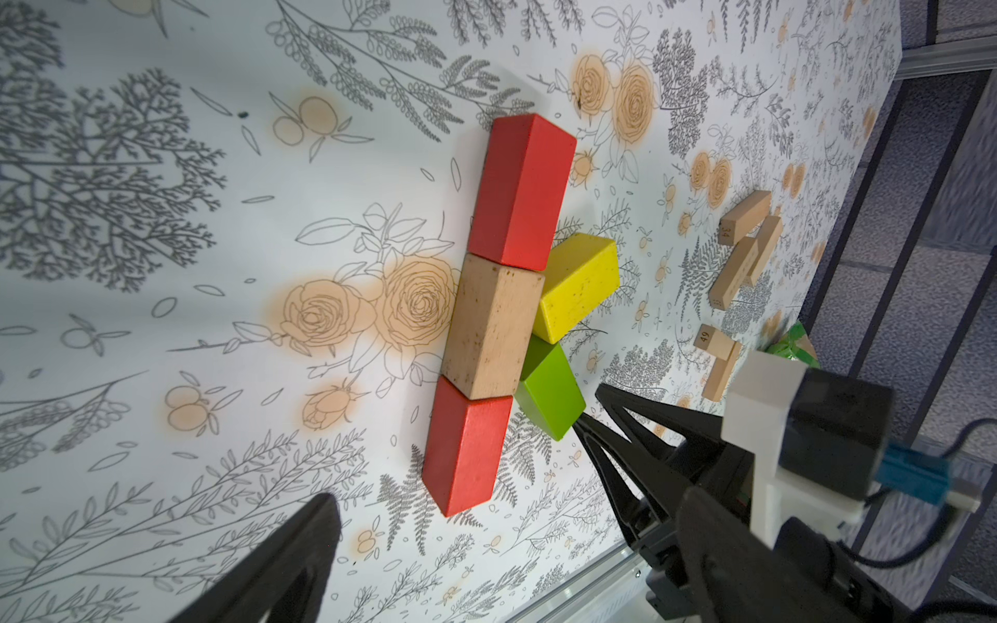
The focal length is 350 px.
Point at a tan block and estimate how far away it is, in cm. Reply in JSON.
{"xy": [500, 290], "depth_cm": 15.2}
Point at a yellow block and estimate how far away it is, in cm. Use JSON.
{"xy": [583, 265], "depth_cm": 18.3}
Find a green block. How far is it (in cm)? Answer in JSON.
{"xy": [548, 394], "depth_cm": 19.4}
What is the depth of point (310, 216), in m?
0.13
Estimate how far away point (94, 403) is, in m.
0.11
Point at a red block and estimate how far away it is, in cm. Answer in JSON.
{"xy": [531, 150], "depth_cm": 14.3}
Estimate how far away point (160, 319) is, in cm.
10.9
